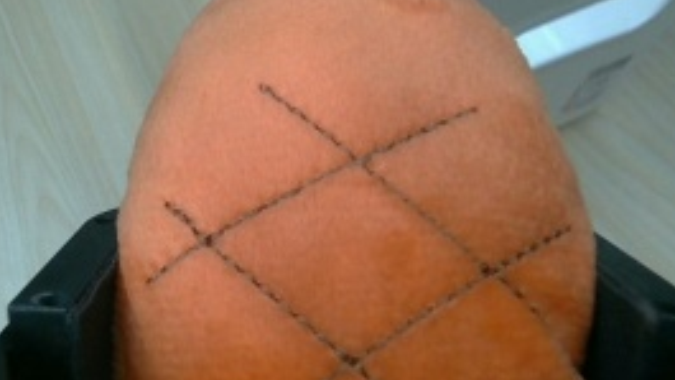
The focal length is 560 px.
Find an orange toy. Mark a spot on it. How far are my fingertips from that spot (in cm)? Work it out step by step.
Where the fingertips would meet: pixel (318, 231), depth ≈ 11.2 cm
Orange toy: pixel (355, 299), depth ≈ 6.6 cm
Ahead = object depth - fingertip depth = 6.6 - 11.2 = -4.6 cm
Right of the fingertips ≈ 0.1 cm
Down from the fingertips ≈ 0.5 cm
Straight-line distance = sqrt(ahead^2 + right^2 + down^2) = sqrt((-4.6)^2 + 0.1^2 + 0.5^2) = 4.6 cm
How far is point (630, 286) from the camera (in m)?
0.071
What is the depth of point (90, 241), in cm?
8.4
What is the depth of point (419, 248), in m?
0.066
